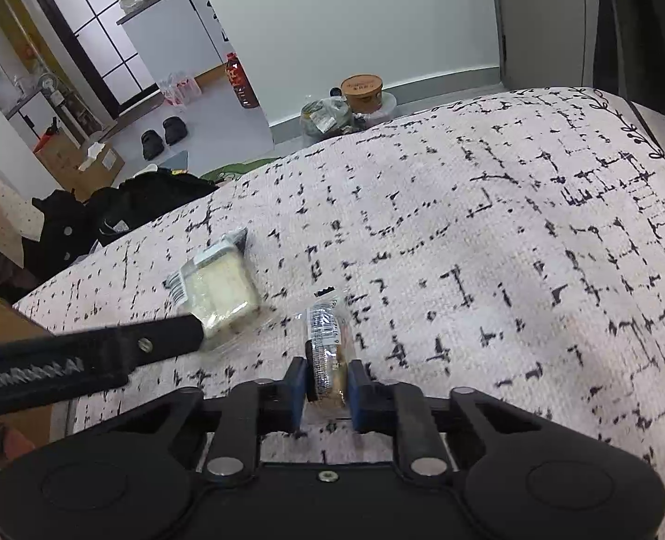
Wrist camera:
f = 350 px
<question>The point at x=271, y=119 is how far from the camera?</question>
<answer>47.7 inches</answer>
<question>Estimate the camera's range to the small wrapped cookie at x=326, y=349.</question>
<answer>5.4 inches</answer>
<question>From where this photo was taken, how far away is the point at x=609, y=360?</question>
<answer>4.3 inches</answer>
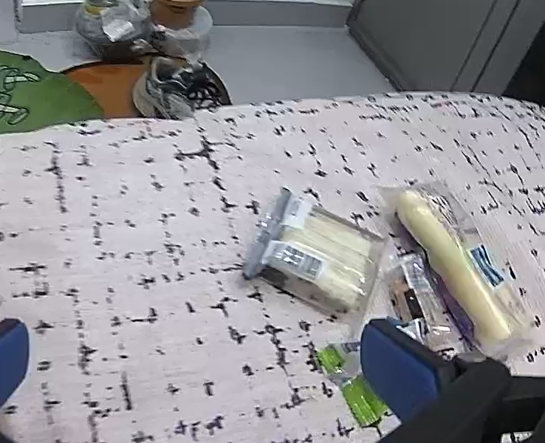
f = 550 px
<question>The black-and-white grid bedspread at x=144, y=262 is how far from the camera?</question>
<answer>12.2 inches</answer>
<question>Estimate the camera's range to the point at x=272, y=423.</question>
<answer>10.4 inches</answer>
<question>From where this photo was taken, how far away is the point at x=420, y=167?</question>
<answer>15.7 inches</answer>
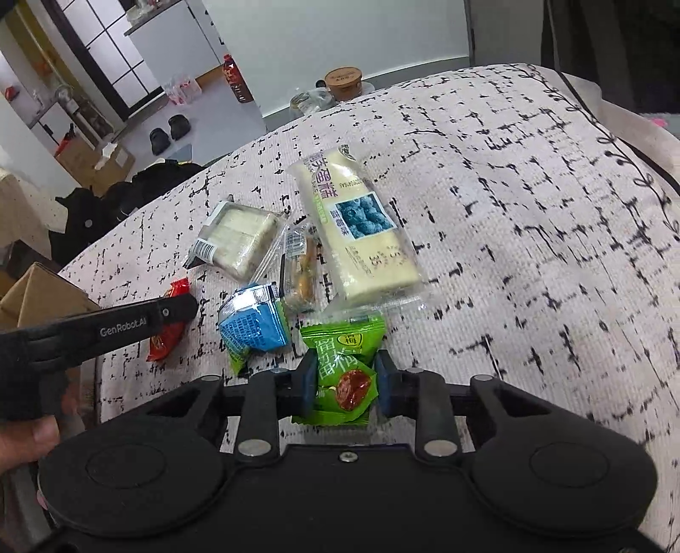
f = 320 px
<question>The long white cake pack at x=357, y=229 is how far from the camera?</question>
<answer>6.9 inches</answer>
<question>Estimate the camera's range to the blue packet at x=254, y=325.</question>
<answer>6.7 inches</answer>
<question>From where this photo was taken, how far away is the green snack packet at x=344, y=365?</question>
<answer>5.2 inches</answer>
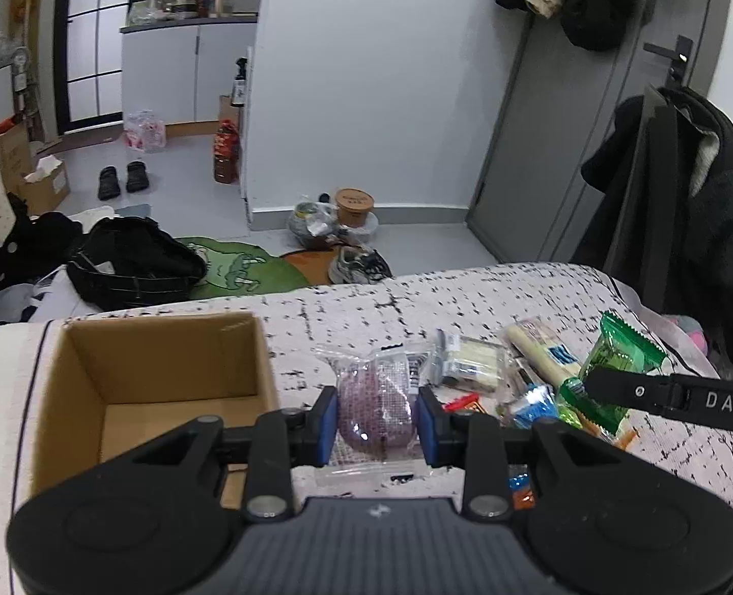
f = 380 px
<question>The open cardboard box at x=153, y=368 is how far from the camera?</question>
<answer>10.3 inches</answer>
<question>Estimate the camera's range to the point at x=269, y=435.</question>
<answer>3.4 inches</answer>
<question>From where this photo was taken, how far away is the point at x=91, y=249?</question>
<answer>30.4 inches</answer>
